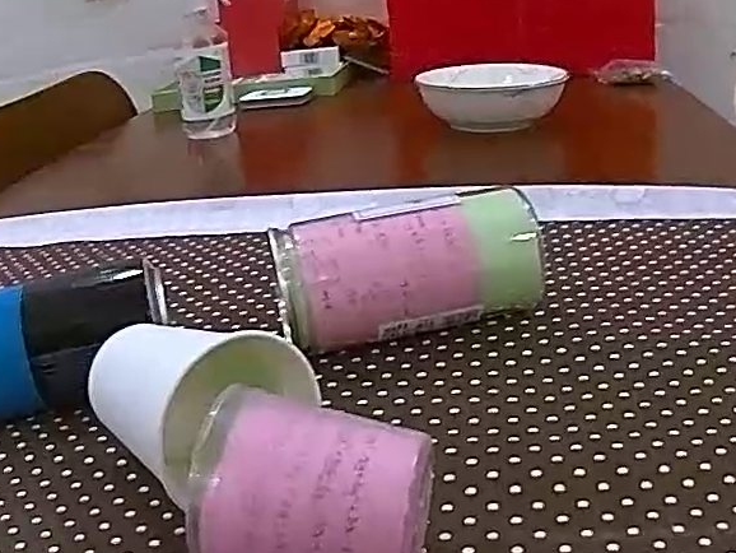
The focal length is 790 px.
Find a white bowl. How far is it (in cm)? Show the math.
Location: (483, 93)
Edge pixels: (422, 96), (559, 96)
Size in pixels = 559 - 422 = 137 px
True size: about 14.7 cm
Distance = focal length * true size / size in pixels = 790 * 14.7 / 137 = 84.8 cm
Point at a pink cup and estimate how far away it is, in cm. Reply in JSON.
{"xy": [313, 501], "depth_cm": 23.1}
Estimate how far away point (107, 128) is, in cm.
112.6
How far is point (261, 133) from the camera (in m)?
0.890
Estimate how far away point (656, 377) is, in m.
0.365
